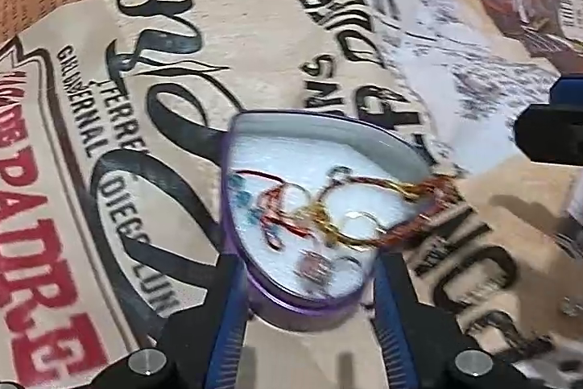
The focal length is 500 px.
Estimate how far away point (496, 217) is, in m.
0.224
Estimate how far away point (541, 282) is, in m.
0.193
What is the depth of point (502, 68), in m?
0.325
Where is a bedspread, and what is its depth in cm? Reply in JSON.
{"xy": [119, 29], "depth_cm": 31.8}
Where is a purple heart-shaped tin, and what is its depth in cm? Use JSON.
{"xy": [304, 311], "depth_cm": 18.2}
